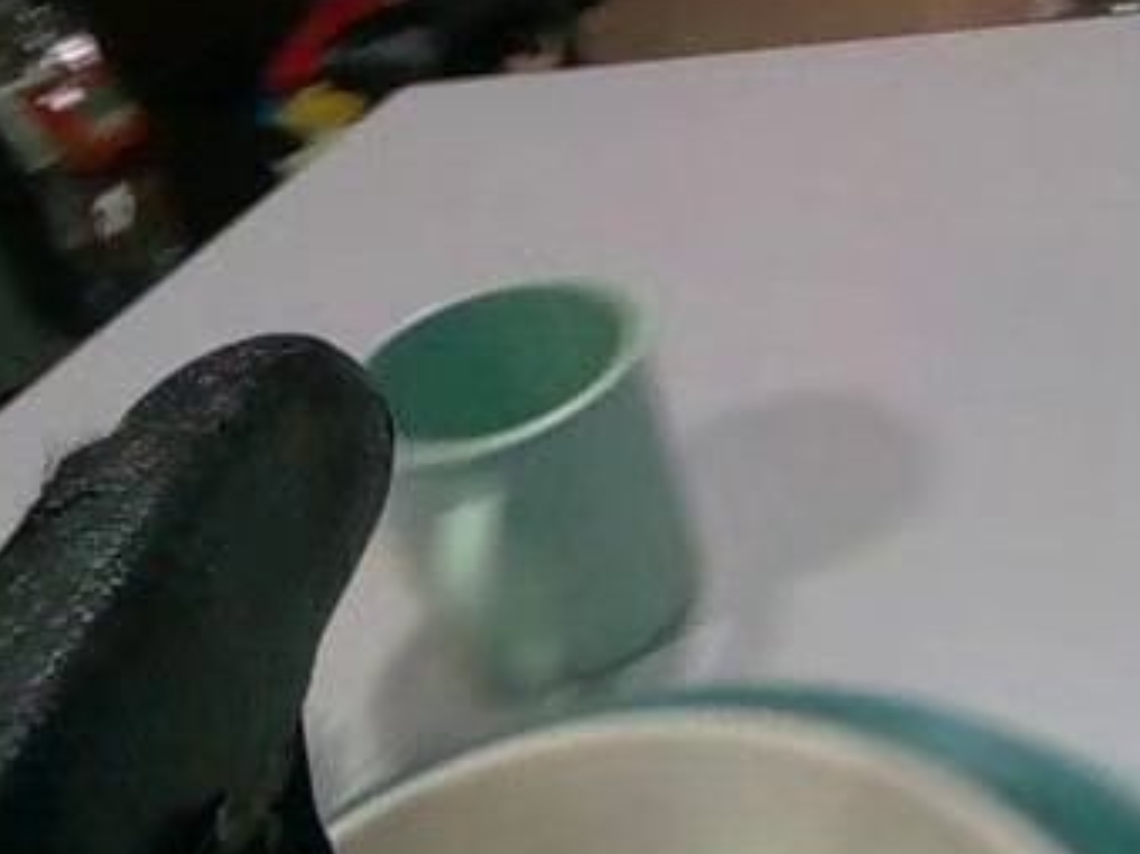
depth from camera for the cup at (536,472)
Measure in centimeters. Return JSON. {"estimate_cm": 29.0}
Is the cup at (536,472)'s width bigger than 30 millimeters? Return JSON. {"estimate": true}
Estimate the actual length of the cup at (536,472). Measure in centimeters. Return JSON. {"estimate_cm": 9.8}
